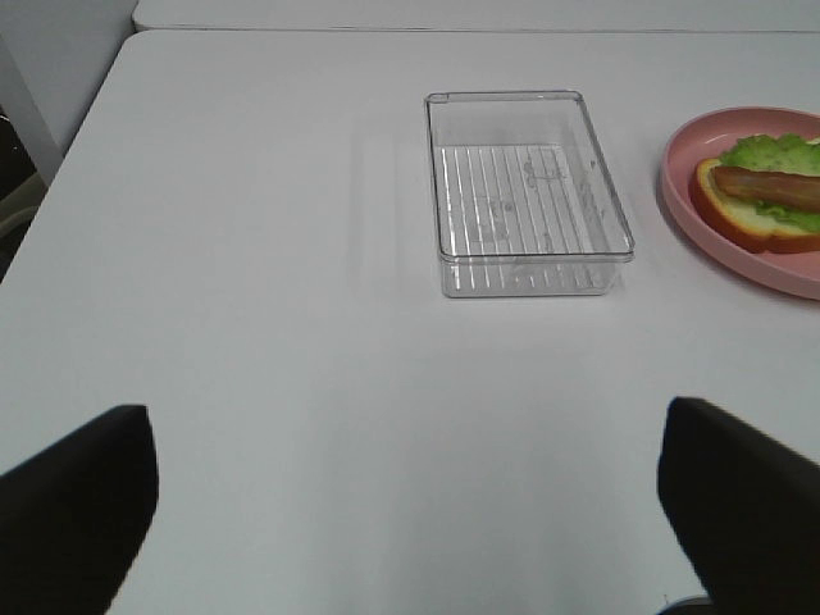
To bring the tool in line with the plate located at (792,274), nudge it right.
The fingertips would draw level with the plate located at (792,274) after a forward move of 30.6 cm.
